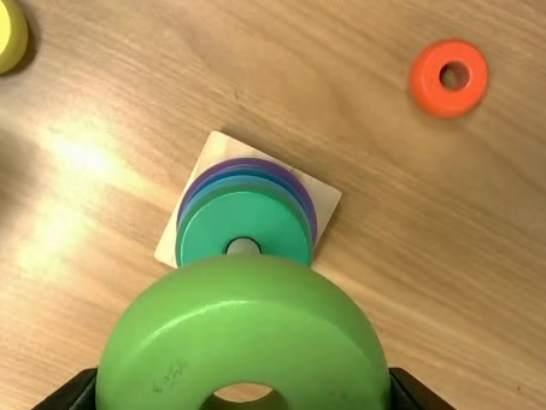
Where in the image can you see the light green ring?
(244, 332)

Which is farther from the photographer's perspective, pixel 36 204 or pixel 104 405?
pixel 36 204

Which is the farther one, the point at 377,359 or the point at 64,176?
the point at 64,176

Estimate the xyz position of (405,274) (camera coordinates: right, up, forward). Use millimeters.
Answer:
(84, -44, 302)

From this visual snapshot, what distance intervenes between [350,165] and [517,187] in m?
0.106

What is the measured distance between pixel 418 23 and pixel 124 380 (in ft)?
0.903

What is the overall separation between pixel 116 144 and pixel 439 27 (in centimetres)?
20.6

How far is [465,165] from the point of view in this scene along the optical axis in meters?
0.298

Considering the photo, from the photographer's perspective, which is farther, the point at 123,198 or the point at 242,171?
the point at 123,198

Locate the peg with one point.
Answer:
(244, 246)

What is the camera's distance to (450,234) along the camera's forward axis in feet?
0.989

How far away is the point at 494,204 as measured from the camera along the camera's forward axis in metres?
0.301

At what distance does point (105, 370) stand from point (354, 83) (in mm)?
246

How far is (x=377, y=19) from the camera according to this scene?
28.5 cm

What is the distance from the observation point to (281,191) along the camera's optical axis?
8.28 inches

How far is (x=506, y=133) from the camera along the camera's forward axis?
0.297 m

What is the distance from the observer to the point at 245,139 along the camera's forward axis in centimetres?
28.8

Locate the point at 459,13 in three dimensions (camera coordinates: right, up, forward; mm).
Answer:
(110, 113, 288)

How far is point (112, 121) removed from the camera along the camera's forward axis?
0.281 meters
